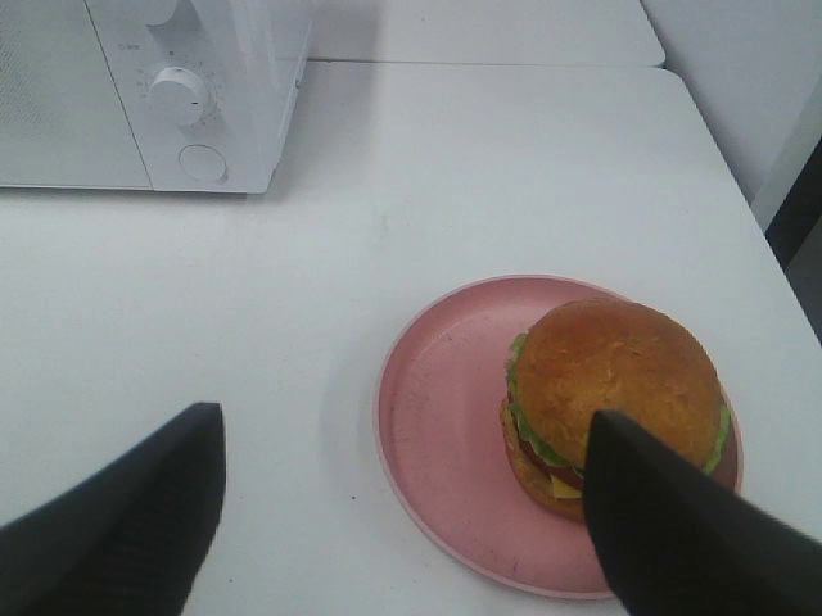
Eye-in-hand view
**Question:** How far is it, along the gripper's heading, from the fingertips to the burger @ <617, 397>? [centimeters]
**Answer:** 14.2

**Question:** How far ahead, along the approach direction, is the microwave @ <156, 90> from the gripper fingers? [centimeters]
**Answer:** 35.7

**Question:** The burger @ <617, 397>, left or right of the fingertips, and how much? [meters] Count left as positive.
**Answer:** -0.092

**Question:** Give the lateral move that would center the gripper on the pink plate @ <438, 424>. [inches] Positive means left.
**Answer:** -0.8

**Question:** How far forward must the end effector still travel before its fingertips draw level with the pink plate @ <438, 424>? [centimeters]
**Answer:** 23.1

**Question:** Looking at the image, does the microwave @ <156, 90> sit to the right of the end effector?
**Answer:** No

